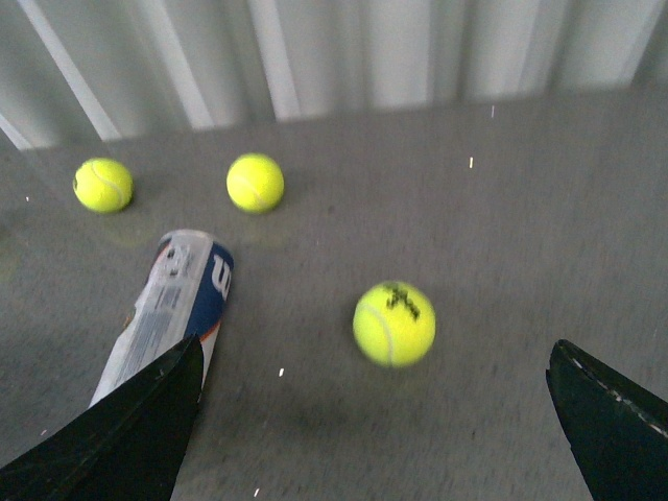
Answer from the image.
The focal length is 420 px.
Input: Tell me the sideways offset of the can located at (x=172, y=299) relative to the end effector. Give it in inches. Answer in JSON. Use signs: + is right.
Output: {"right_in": -5.7}
